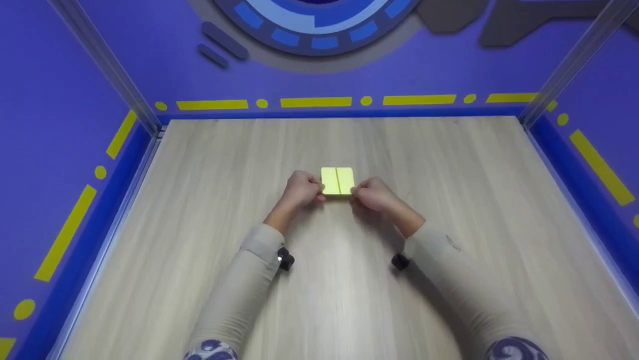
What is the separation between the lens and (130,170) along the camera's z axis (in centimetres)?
79.3

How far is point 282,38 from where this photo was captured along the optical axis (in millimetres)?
654

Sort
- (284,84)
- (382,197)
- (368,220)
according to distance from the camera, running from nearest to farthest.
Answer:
(382,197) → (368,220) → (284,84)

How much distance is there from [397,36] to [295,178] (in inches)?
17.39

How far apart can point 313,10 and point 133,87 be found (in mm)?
548

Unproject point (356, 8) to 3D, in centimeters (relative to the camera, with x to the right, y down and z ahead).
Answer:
(9.4, -38.2, 60.6)

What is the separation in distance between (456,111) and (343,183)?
0.485m

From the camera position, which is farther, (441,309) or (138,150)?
(138,150)

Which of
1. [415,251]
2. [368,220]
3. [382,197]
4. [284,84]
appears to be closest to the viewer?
[415,251]

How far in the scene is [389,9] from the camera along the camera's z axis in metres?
0.609

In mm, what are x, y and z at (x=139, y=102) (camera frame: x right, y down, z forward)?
(-529, -216, 791)

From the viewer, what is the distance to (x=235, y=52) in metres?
0.682

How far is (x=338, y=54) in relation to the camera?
27.43 inches

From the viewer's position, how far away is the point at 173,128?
838 mm

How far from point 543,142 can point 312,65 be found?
0.745 m

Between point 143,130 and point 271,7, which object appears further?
point 143,130

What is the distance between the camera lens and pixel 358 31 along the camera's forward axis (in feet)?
2.120

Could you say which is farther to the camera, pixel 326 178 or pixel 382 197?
pixel 326 178

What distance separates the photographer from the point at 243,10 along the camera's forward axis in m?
0.604

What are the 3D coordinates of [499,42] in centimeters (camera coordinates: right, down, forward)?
(46.3, -33.5, 66.5)

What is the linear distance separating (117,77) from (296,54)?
1.588 ft

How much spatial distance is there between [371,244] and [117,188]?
0.706 m

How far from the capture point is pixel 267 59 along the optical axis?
70.6 cm
